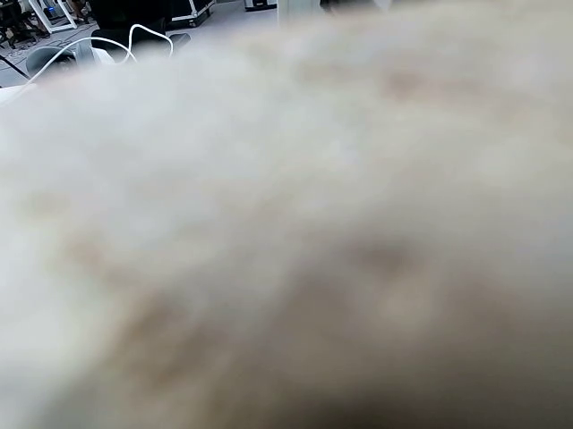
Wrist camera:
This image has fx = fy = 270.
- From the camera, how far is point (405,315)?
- 72 millimeters.
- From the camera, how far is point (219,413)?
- 64 millimeters.
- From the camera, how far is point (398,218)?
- 91 millimeters.
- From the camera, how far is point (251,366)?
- 69 millimeters.
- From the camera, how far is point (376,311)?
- 73 millimeters.
